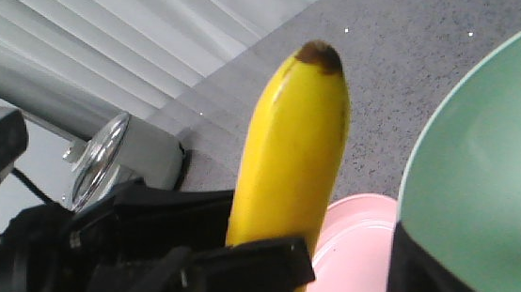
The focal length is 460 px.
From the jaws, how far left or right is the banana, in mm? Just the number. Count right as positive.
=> 2
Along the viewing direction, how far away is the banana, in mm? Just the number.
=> 150
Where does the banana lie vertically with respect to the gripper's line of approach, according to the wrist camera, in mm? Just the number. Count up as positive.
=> 28
